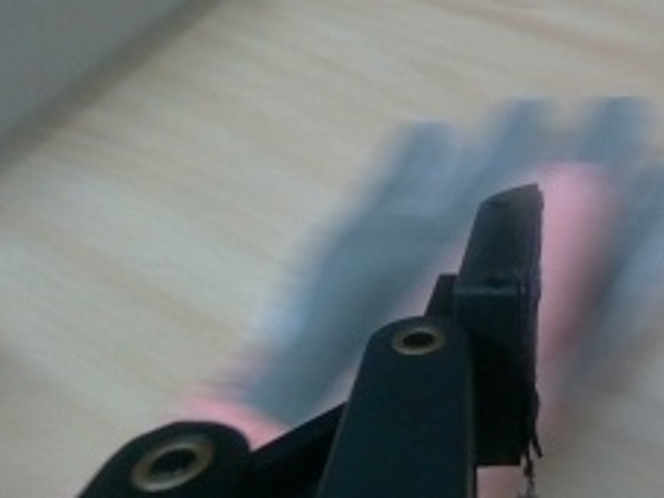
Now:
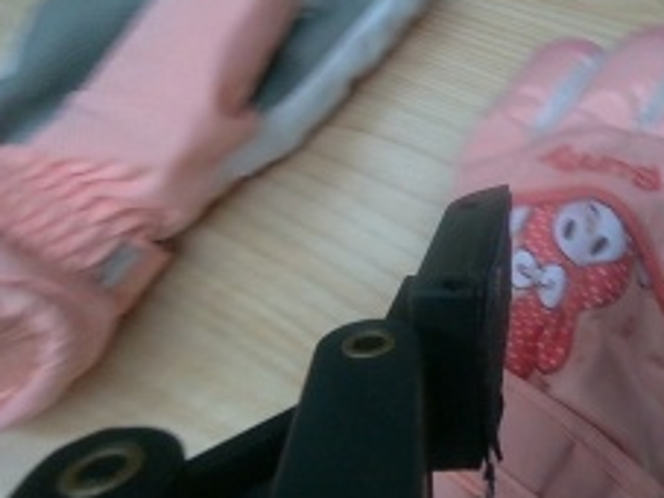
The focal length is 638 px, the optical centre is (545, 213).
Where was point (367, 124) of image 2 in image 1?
[636, 388]
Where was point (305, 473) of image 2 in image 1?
on the gripper
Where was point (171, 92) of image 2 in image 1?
hidden
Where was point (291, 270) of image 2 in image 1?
out of view
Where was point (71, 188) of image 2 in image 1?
out of view
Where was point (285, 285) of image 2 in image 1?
out of view
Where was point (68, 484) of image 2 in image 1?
on the gripper
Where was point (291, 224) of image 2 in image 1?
out of view
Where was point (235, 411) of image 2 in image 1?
out of view
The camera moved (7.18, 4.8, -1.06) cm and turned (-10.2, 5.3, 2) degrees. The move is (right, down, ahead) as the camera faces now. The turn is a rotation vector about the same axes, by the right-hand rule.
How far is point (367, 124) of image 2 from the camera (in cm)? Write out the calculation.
In image 1: (636, 388)
Lens distortion: small
Without the rotation = (636, 388) rotated by (10.2, -5.3, -2) degrees = (578, 267)
Shift in x = 578 - 367 = 211 px
Pixels from centre = 578 - 545 = 33 px
Depth = (focal length · move right - pixels from centre · move ahead) / shift = (638 · 7.18 - 33 · (-1.06)) / 211 = (4580.84 - (-34.98)) / 211 = 4615.82 / 211 = 21.9 cm
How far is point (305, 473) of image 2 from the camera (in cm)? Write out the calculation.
In image 1: it moves with the camera, so can't triangulate
Estimated depth ≈ 5.2 cm
